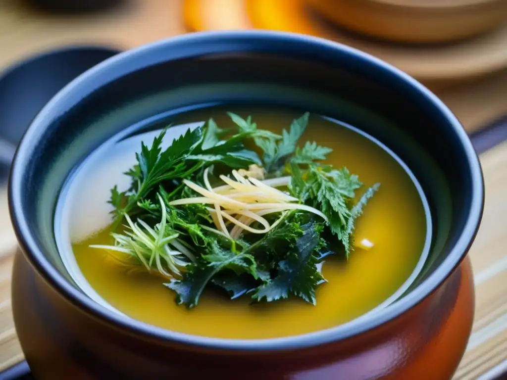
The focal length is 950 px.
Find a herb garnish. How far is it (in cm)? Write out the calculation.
Position in the image: (235, 212)
Edge pixels: (114, 215), (365, 204)
Size in the image = sqrt((365 - 114)^2 + (215 - 204)^2) = 251 px
True size: about 6.6 cm
Depth = focal length * true size / size in the image = 950 * 6.6 / 251 = 25.0 cm
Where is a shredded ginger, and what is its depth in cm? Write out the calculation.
Position in the image: (244, 202)
Edge pixels: (173, 201), (325, 215)
Size in the image = sqrt((325 - 173)^2 + (215 - 201)^2) = 153 px
True size: about 4.0 cm
Depth = focal length * true size / size in the image = 950 * 4.0 / 153 = 24.8 cm
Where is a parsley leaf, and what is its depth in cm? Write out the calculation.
Position in the image: (327, 195)
Edge pixels: (292, 163), (350, 250)
Size in the image = sqrt((350 - 292)^2 + (250 - 163)^2) = 105 px
True size: about 2.8 cm
Depth = focal length * true size / size in the image = 950 * 2.8 / 105 = 25.3 cm
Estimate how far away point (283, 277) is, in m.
0.233
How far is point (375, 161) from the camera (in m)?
0.276
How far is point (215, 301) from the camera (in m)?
0.236
